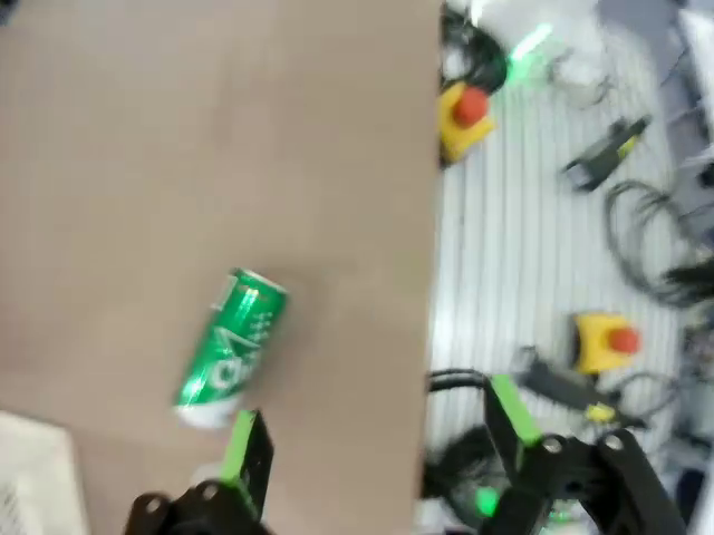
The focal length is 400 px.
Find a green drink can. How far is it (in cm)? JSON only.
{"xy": [249, 307], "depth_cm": 30.2}
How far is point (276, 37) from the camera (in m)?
0.38
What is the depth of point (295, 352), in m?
0.36
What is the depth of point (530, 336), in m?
0.51
